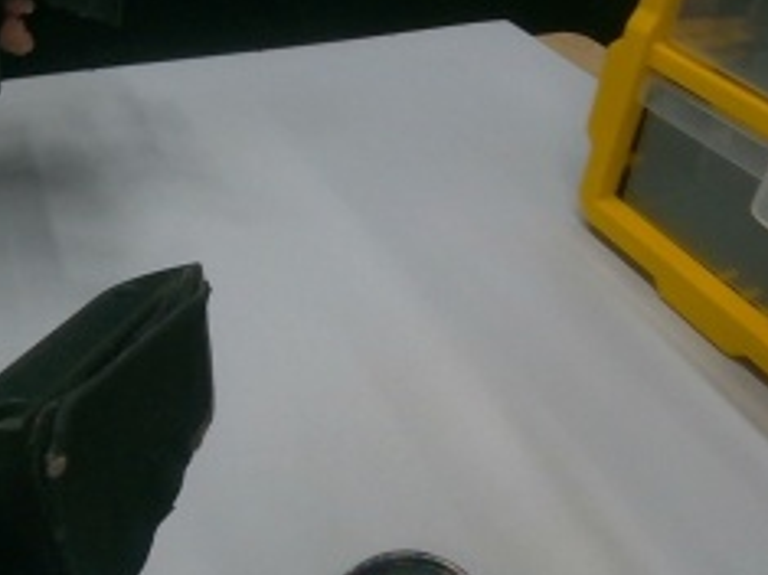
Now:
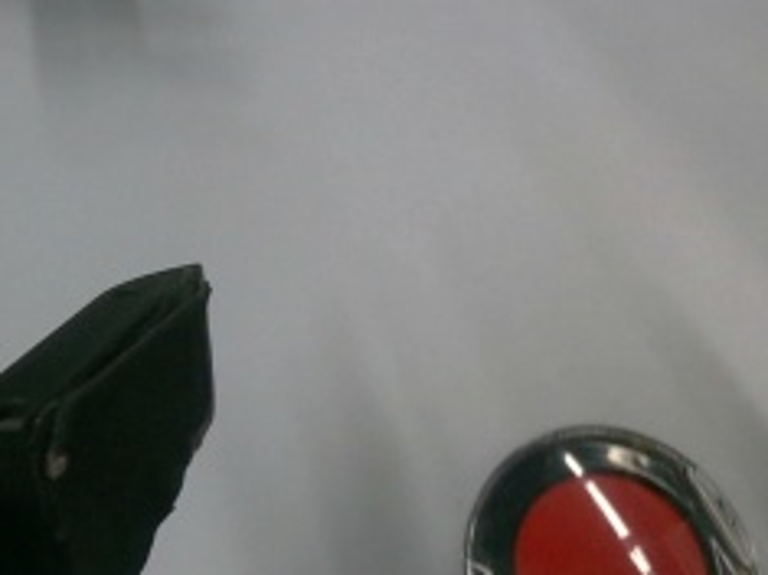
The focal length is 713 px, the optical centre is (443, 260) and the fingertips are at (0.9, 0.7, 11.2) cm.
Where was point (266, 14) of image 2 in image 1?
[159, 244]
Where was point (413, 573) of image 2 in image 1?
out of view
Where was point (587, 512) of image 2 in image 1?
out of view
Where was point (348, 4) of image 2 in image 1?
[223, 234]
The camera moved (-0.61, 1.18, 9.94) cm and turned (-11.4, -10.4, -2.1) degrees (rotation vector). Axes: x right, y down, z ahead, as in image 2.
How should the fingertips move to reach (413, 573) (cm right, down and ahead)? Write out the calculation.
Match in image 1: out of view, so can't triangulate
Estimated depth ~ 15.3 cm
Right of the camera = (x - centre x) * depth / focal length = (413 - 443) * 15.3 / 713 = -0.6 cm
Down from the camera = (y - centre y) * depth / focal length = (573 - 260) * 15.3 / 713 = 6.7 cm
From the fingertips = (right, down, depth) - fingertips = (-0.6, 6.7, 15.3) - (0.9, 0.7, 11.2) = (-1.5, 6.0, 4.1) cm
Between the fingers? no
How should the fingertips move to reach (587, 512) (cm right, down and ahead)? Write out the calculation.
Match in image 1: out of view, so can't triangulate
Estimated depth ~ 15.5 cm
Right of the camera = (x - centre x) * depth / focal length = (587 - 443) * 15.5 / 713 = 3.1 cm
Down from the camera = (y - centre y) * depth / focal length = (512 - 260) * 15.5 / 713 = 5.5 cm
From the fingertips = (right, down, depth) - fingertips = (3.1, 5.5, 15.5) - (0.9, 0.7, 11.2) = (2.2, 4.8, 4.3) cm
Between the fingers? no
